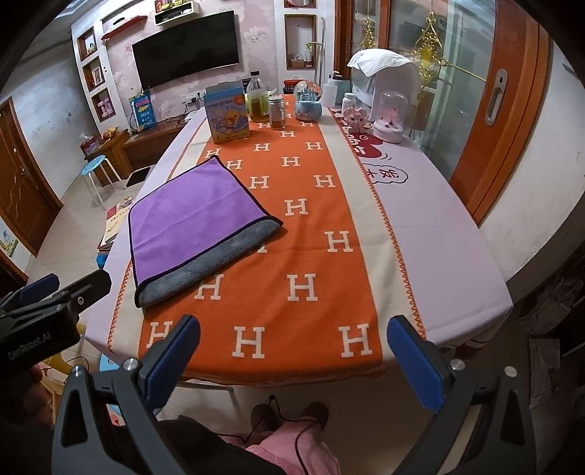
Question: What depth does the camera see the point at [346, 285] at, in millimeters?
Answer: 341 mm

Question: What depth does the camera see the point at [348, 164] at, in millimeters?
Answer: 537 mm

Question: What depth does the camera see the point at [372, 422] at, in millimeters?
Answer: 763 mm

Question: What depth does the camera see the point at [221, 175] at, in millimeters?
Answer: 512 mm

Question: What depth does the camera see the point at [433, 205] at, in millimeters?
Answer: 451 mm

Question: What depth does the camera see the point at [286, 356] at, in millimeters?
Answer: 280 mm

